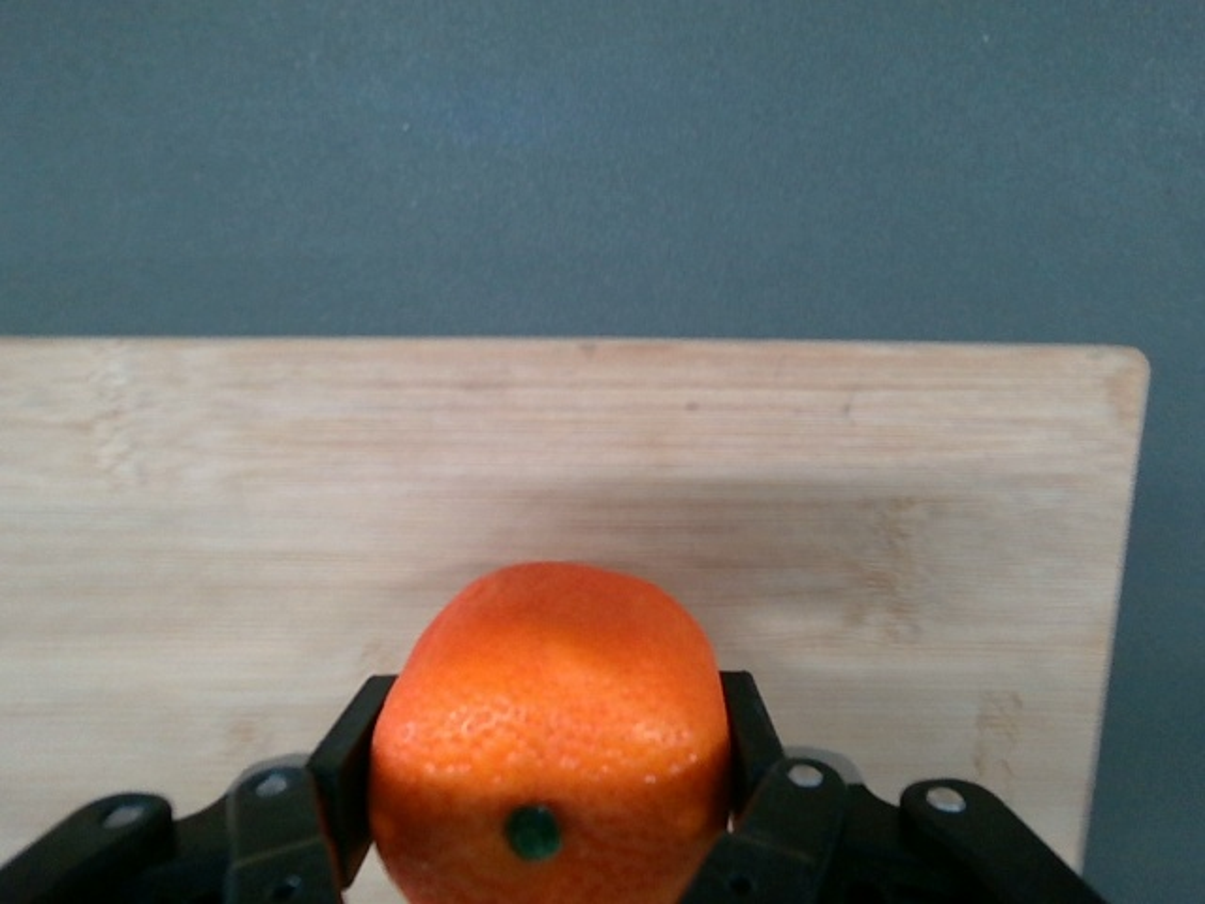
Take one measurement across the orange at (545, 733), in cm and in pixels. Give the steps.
Real size ≈ 5.9 cm
Opposite edges: (375, 733), (725, 733)
Size in the image = 725 − 375 = 350 px
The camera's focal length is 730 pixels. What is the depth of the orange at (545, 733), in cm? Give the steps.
Distance = focal length × real size / size in the image = 730 × 5.9 / 350 = 12.3 cm
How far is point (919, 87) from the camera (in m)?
0.168
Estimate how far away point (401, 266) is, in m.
0.176
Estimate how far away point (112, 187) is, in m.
0.173
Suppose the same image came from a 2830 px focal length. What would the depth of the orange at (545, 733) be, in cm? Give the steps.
Distance = focal length × real size / size in the image = 2830 × 5.9 / 350 = 47.7 cm
